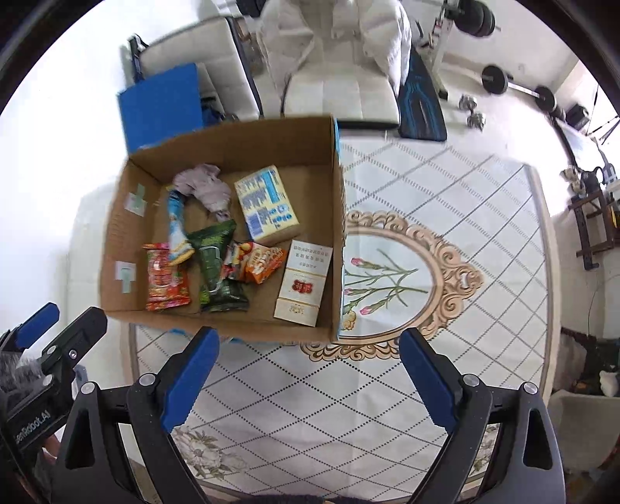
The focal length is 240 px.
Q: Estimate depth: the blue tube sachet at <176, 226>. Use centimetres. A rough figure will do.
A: Approx. 30 cm
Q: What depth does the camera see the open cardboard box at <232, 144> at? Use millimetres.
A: Approx. 288 mm
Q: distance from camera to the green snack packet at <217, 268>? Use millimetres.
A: Approx. 289 mm
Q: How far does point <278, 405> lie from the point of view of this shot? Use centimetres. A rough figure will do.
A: Approx. 30 cm
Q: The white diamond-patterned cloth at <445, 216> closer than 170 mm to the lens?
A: No
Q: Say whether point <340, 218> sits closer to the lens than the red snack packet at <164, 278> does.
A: Yes
